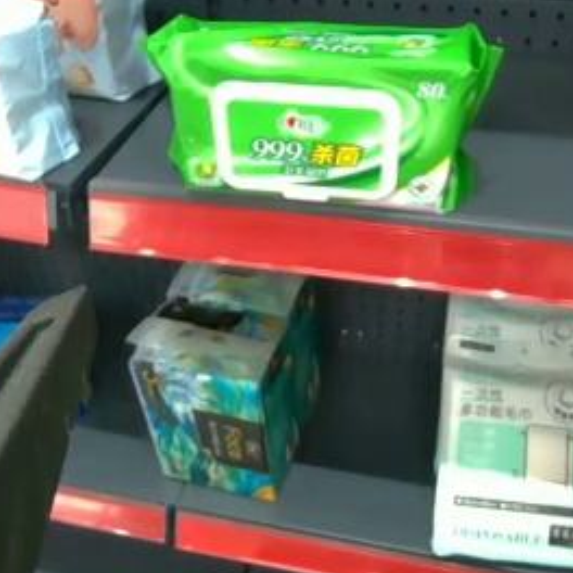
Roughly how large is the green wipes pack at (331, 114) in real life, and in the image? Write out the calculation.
Actual size ≈ 17.9 cm
Edge pixels: (172, 110), (471, 119)
Size in pixels = √((471 - 172)² + (119 - 110)²) = 299 px
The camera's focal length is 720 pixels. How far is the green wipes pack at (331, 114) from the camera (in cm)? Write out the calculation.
Distance = focal length × actual size / size in pixels = 720 × 17.9 / 299 = 43.1 cm
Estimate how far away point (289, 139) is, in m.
0.432
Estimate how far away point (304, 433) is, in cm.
80.6
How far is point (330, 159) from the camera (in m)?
0.437
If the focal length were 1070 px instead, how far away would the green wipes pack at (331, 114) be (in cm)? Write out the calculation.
Distance = focal length × actual size / size in pixels = 1070 × 17.9 / 299 = 64.1 cm
